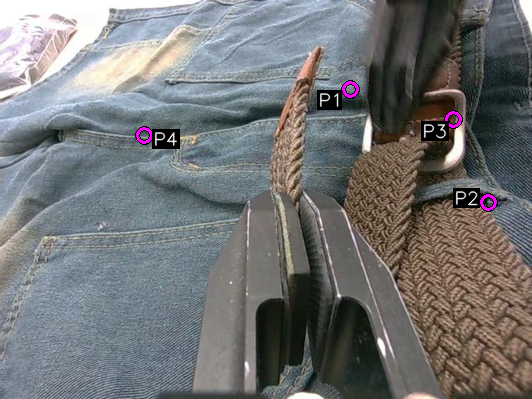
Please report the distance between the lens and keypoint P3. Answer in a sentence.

As far as I can tell, keypoint P3 is 13.6 centimeters from the camera.

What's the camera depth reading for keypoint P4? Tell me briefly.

Keypoint P4 sits 26.0 centimeters from the camera.

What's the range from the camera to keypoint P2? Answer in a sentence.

The distance between the camera and keypoint P2 comes out to 12.0 centimeters.

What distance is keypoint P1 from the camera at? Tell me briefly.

Keypoint P1 appears at a camera distance of 20.0 centimeters.

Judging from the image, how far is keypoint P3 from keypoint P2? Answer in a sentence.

The direct distance between keypoint P3 and keypoint P2 works out to 3.9 centimeters.

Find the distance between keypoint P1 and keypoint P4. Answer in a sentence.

Measured in 3D, the distance from keypoint P1 to keypoint P4 is 16.1 centimeters.

